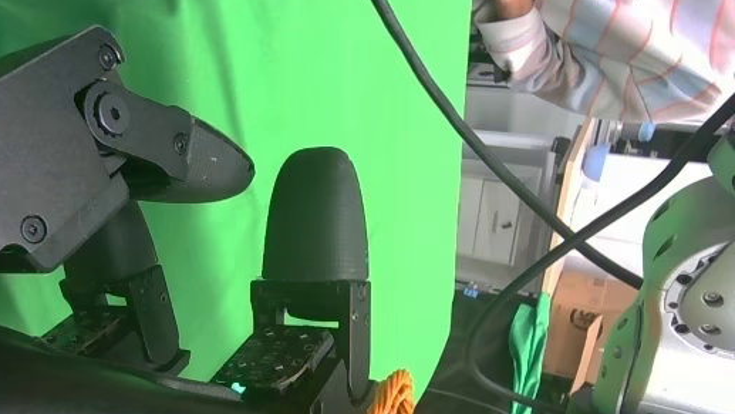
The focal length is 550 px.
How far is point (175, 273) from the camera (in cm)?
25.6
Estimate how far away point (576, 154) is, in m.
1.80
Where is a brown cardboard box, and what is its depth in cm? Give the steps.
Position in the image: (587, 303)
Opposite edges: (555, 374), (601, 280)
Span in the image = √((601 - 555)² + (374 - 280)²) = 105 px
Real span ≈ 41.8 cm
Distance = focal length × real span / span in the image = 550 × 41.8 / 105 = 219.0 cm
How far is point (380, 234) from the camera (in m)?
0.49
